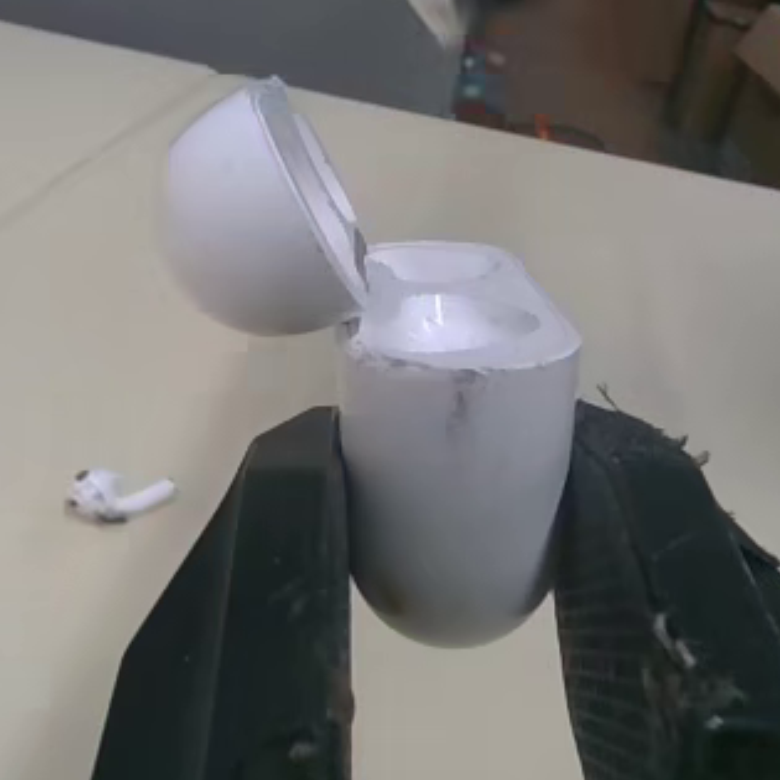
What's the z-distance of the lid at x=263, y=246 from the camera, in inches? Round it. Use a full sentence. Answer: Looking through the camera, the lid at x=263, y=246 is about 3 inches away.
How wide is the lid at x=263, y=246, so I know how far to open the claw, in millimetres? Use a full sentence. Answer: The true width of the lid at x=263, y=246 is 15 millimetres.
